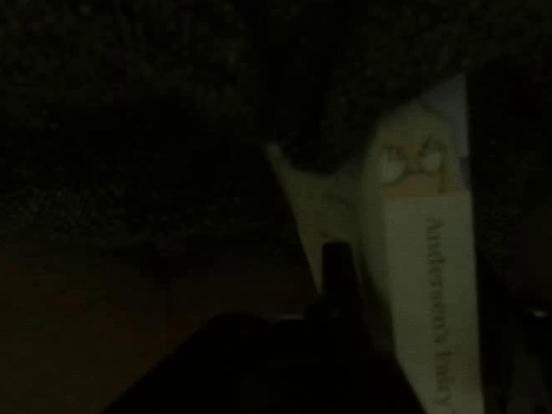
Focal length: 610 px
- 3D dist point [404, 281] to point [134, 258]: 5.2 inches
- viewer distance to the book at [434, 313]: 5.3 inches
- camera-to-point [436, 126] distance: 4.8 inches
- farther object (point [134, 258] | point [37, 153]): point [134, 258]
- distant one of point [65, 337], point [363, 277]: point [65, 337]
